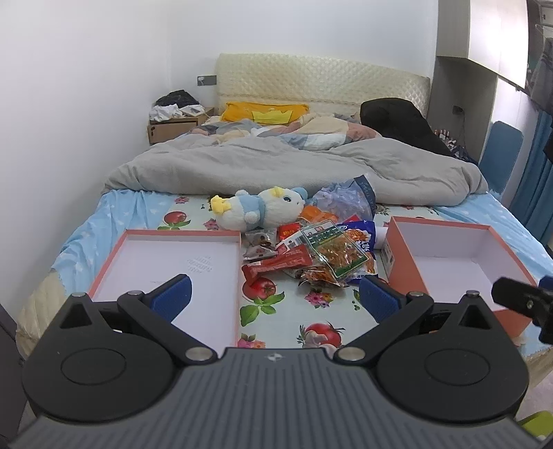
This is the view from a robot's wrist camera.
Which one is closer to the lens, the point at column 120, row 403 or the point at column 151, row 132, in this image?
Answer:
The point at column 120, row 403
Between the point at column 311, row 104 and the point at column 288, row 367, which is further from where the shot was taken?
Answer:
The point at column 311, row 104
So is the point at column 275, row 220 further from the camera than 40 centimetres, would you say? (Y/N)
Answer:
Y
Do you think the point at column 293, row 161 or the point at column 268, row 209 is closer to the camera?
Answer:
The point at column 268, row 209
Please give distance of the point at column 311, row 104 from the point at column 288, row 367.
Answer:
210.5 centimetres
